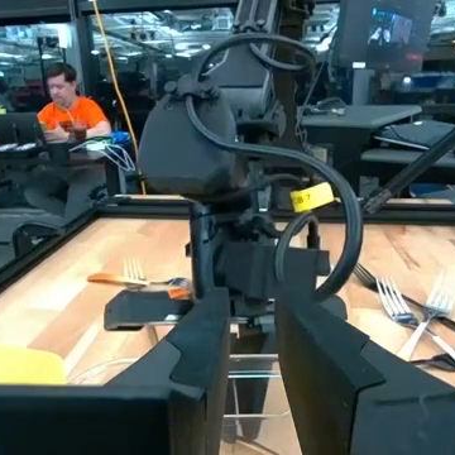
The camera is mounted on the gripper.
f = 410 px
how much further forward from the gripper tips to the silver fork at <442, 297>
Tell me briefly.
32.0 centimetres forward.
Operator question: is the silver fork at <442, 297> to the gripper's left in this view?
no
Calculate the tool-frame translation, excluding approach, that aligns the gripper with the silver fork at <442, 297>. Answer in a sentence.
It's 25.5 centimetres right and 17.6 centimetres down.
